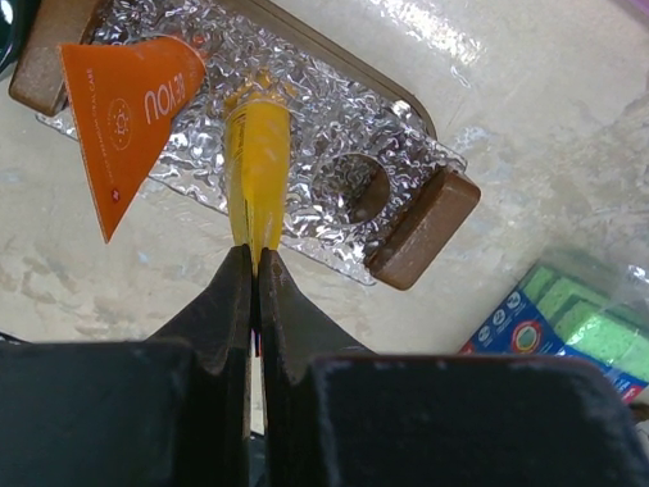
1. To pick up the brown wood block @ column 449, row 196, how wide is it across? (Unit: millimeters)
22mm
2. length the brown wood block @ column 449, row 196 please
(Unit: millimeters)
58mm
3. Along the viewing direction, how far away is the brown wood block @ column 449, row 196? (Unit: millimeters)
213mm
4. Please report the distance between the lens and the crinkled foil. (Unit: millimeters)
214mm
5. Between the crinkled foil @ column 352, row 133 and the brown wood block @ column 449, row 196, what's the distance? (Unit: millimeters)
49mm
